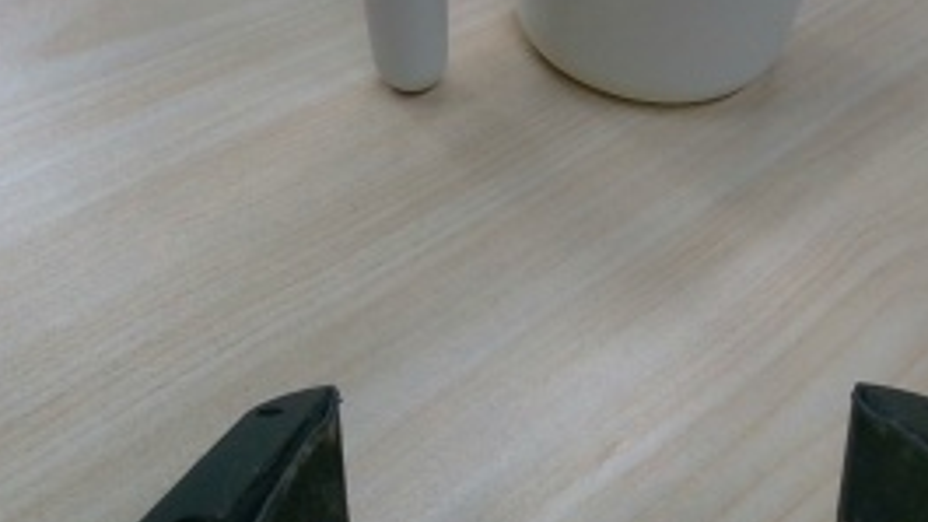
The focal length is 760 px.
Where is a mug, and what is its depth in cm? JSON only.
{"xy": [663, 29], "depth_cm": 16.9}
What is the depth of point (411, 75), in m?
0.175
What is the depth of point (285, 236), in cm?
15.7
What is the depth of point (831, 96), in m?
0.197
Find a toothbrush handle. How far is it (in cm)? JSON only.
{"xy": [407, 71], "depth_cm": 17.5}
